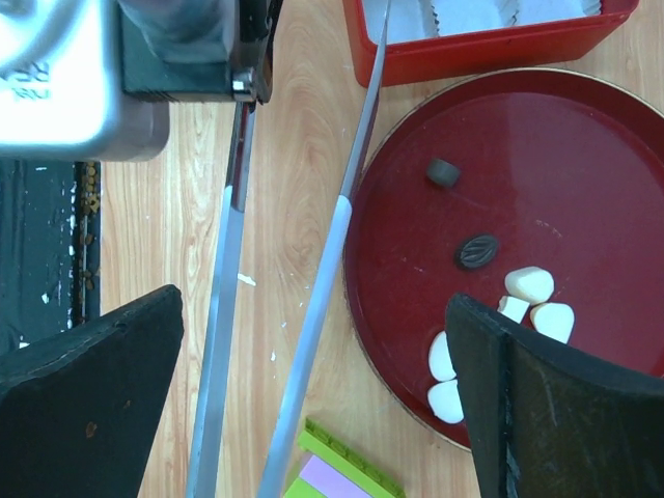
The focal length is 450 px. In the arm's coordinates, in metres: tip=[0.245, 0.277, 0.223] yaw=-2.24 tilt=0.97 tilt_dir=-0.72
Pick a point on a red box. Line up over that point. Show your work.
Red box: pixel (497, 50)
Going straight down, the gripper lands at: (309, 291)
Error right in the picture: about 0.140 m
Error up in the picture: about 0.177 m
Picture right, in the arm's axes = (cos(yaw), sin(yaw)) = (cos(-2.24), sin(-2.24)) = (-0.620, -0.784)
Picture up, in the arm's axes = (-sin(yaw), cos(yaw)) = (0.784, -0.620)
Move = error right * picture right + error up * picture up = 0.140 * (-0.620, -0.784) + 0.177 * (0.784, -0.620) = (0.052, -0.220) m
Goal = tip + move = (0.245, 0.277) + (0.052, -0.220) = (0.297, 0.057) m
Length of the move = sqrt(0.052^2 + (-0.220)^2) = 0.226 m
Lined up before the move (within 0.02 m)? 0.226 >= 0.02, so no
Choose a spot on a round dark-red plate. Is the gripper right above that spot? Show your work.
Round dark-red plate: pixel (611, 176)
Going straight down, the gripper lands at: (309, 291)
Error right in the picture: about 0.248 m
Error up in the picture: about 0.091 m
Picture right, in the arm's axes = (cos(yaw), sin(yaw)) = (cos(-2.24), sin(-2.24)) = (-0.620, -0.784)
Picture up, in the arm's axes = (-sin(yaw), cos(yaw)) = (0.784, -0.620)
Move = error right * picture right + error up * picture up = 0.248 * (-0.620, -0.784) + 0.091 * (0.784, -0.620) = (-0.082, -0.251) m
Goal = tip + move = (0.245, 0.277) + (-0.082, -0.251) = (0.163, 0.026) m
Length of the move = sqrt((-0.082)^2 + (-0.251)^2) = 0.264 m
Lined up (within 0.02 m)? 0.264 >= 0.02, so no
